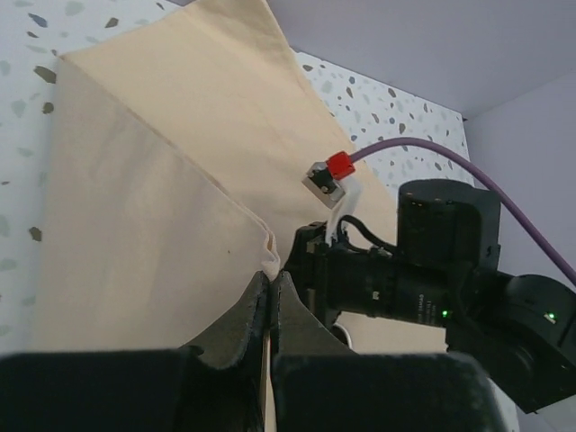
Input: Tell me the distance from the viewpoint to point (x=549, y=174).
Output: 25.1in
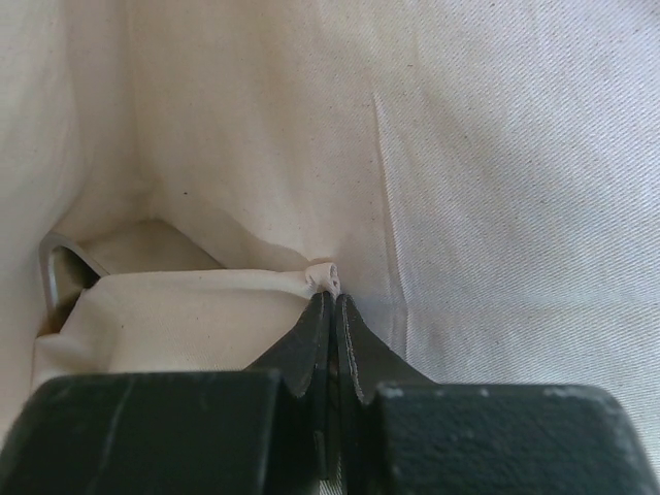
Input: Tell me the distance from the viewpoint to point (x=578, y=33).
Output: 3.4in
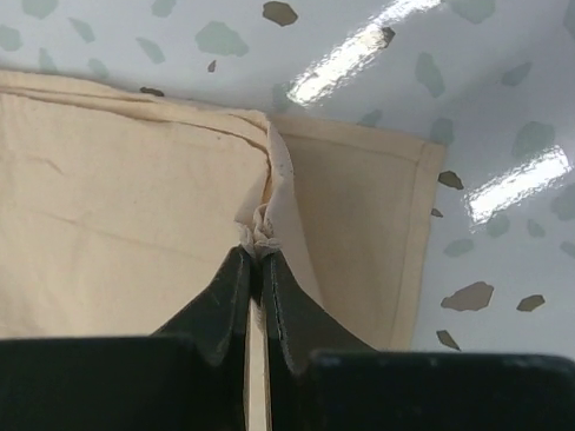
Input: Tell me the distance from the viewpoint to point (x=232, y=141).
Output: 7.6in
